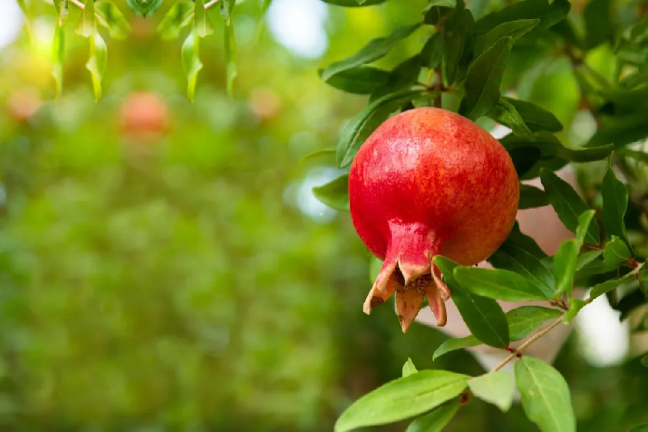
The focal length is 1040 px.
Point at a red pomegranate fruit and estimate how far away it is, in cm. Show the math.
Pixel: (428, 203)
Endpoints: (403, 331), (451, 113)
Apparent size = √((451 - 403)² + (331 - 113)²) = 223 px
Physical size ≈ 10.0 cm
Distance = focal length · physical size / apparent size = 1040 · 10.0 / 223 = 46.6 cm
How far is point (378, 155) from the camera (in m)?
0.47
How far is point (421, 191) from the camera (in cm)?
45.8
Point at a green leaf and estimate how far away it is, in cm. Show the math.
Pixel: (516, 328)
Endpoints: (432, 355), (559, 311)
Apparent size = √((559 - 432)² + (355 - 311)²) = 134 px
Physical size ≈ 6.1 cm
Distance = focal length · physical size / apparent size = 1040 · 6.1 / 134 = 47.3 cm
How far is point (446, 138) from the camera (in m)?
0.47
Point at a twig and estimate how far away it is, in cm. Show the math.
Pixel: (527, 344)
Endpoints: (491, 372), (562, 317)
Apparent size = √((562 - 491)² + (372 - 317)²) = 90 px
Physical size ≈ 3.9 cm
Distance = focal length · physical size / apparent size = 1040 · 3.9 / 90 = 45.1 cm
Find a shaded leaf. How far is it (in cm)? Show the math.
Pixel: (369, 52)
Endpoints: (321, 76), (420, 24)
Apparent size = √((420 - 321)² + (76 - 24)²) = 112 px
Physical size ≈ 5.9 cm
Distance = focal length · physical size / apparent size = 1040 · 5.9 / 112 = 54.8 cm
